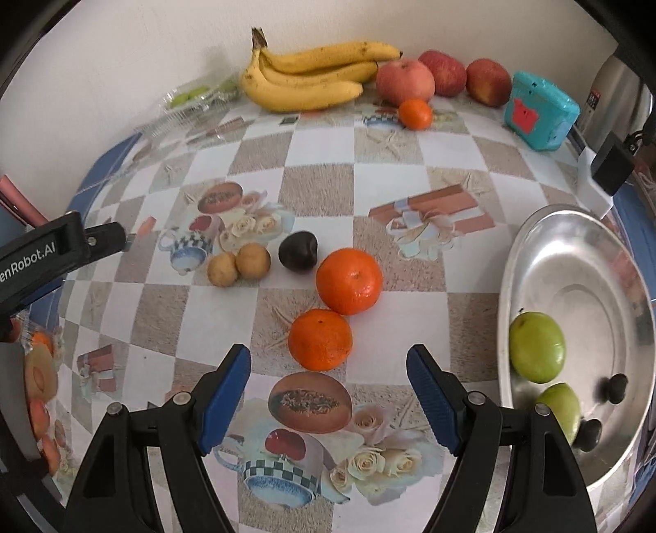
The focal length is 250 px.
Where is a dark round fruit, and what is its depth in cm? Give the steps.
Pixel: (297, 252)
Edge pixels: (298, 231), (298, 272)
Apparent span = 272 - 231 = 41 px
Real span ≈ 2.8 cm
Distance from the camera = focal length × real span / apparent span = 250 × 2.8 / 41 = 17.1 cm
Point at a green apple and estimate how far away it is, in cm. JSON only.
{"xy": [536, 337], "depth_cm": 10.4}
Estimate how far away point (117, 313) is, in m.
0.192
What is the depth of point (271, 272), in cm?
18.2
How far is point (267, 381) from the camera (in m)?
0.151
